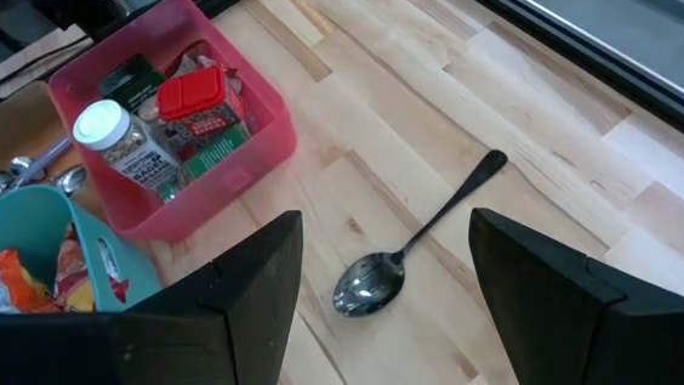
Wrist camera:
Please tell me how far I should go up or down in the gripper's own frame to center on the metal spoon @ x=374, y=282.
down: 149mm
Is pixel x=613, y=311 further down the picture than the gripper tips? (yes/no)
yes
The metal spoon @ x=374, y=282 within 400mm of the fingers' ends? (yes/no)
yes
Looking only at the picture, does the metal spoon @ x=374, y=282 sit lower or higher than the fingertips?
lower
